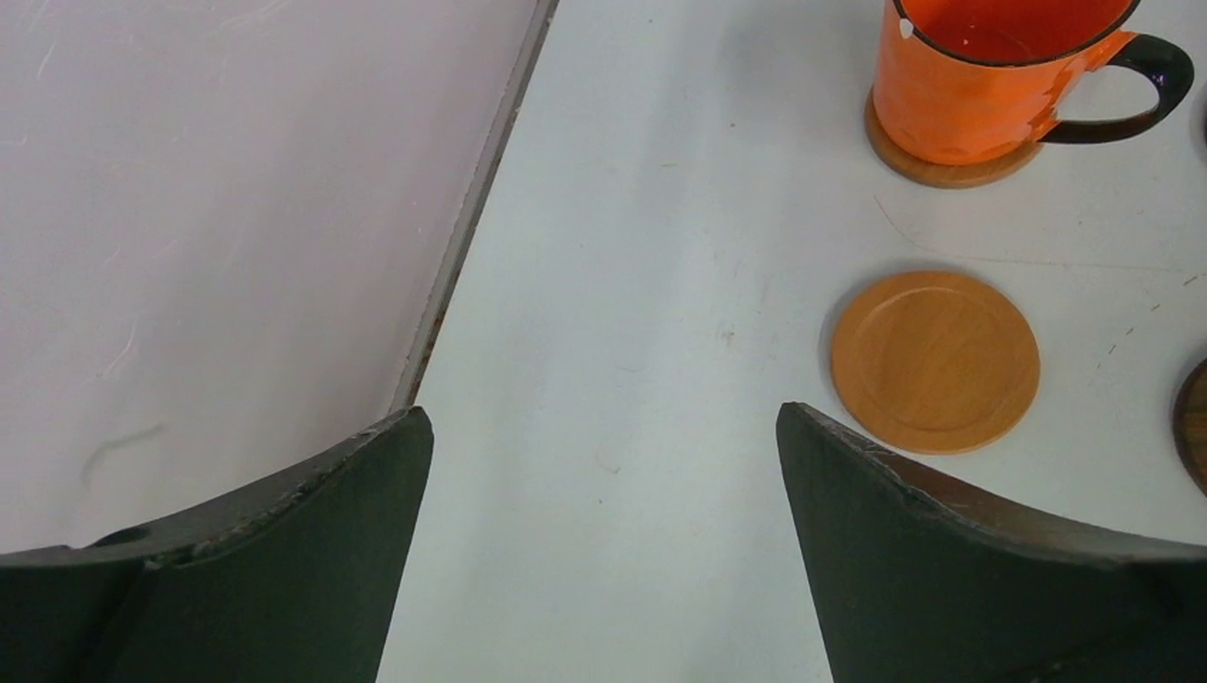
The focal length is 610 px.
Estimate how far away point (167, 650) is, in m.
0.062
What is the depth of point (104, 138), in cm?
23.7
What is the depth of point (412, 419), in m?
0.137
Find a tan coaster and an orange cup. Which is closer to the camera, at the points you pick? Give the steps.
Tan coaster: pixel (933, 347), depth ≈ 29.0 cm
Orange cup: pixel (982, 63), depth ≈ 23.2 cm
Comparison: 23.2 < 29.0
Closer to the camera: orange cup
